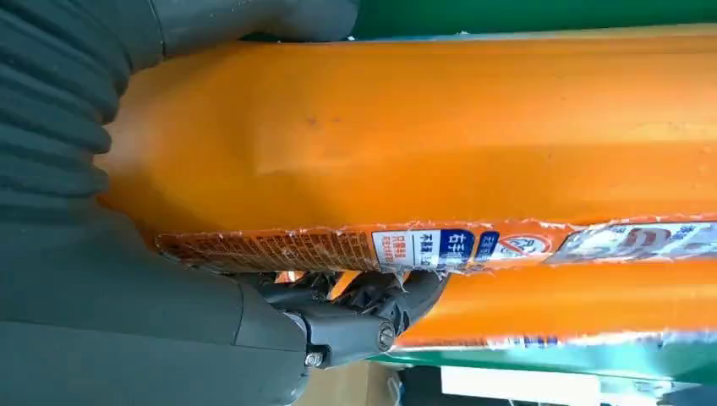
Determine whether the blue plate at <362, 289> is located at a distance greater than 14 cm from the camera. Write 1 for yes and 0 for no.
not found
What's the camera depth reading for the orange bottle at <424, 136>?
9.6 cm
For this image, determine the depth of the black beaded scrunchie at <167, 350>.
can't see any black beaded scrunchie
